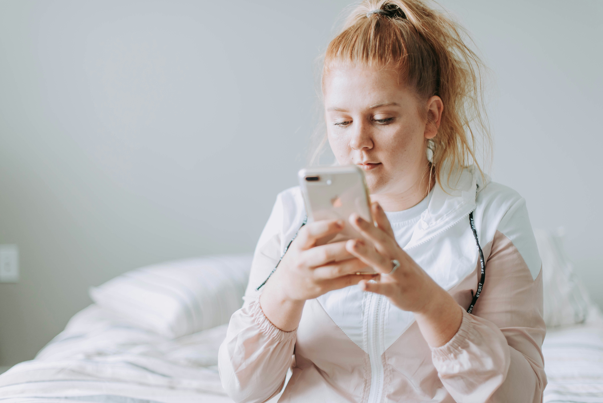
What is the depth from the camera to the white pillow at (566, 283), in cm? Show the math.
Edges: (550, 231), (561, 326)
True span across the line of sight ~ 30.3 cm
Span in pixels = sqrt((561 - 550)**2 + (326 - 231)**2) = 96 px
Focal length ~ 460 px
Distance from the camera = focal length * true span / span in pixels = 460 * 30.3 / 96 = 145.2 cm
